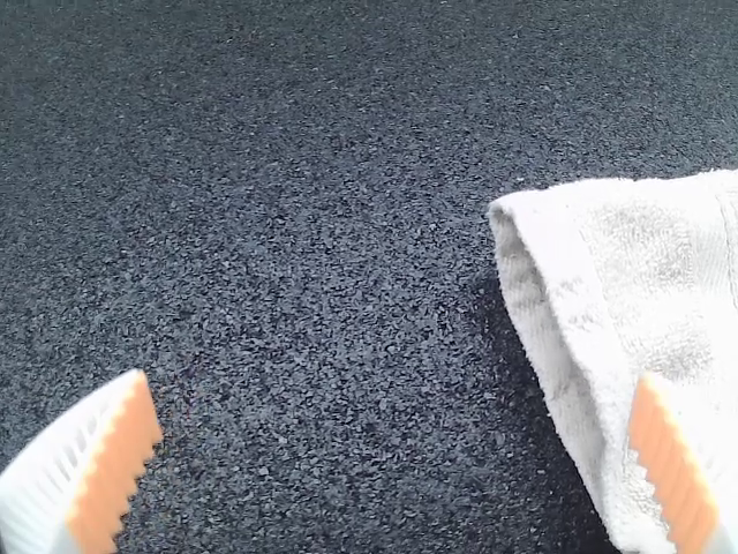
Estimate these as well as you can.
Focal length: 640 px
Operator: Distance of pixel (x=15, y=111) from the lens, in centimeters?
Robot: Approximately 24.4 cm.
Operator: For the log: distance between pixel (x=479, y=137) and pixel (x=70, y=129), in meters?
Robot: Approximately 0.177 m.
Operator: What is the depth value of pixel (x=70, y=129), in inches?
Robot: Approximately 9.3 in.
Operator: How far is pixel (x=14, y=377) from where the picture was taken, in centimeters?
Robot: Approximately 18.0 cm.
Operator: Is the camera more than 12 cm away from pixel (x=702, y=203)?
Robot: Yes.
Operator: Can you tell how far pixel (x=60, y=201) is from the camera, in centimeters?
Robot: Approximately 21.7 cm.
